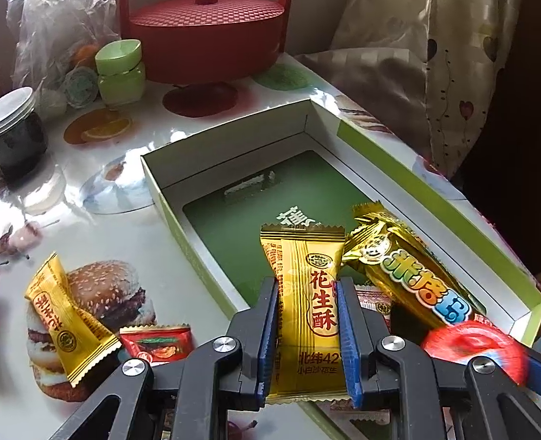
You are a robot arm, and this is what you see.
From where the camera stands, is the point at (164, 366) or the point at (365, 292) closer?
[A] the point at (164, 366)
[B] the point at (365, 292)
[A] the point at (164, 366)
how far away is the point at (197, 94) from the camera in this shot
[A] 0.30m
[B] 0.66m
[A] 0.30m
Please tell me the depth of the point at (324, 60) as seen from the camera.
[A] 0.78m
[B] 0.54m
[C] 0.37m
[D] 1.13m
[B] 0.54m
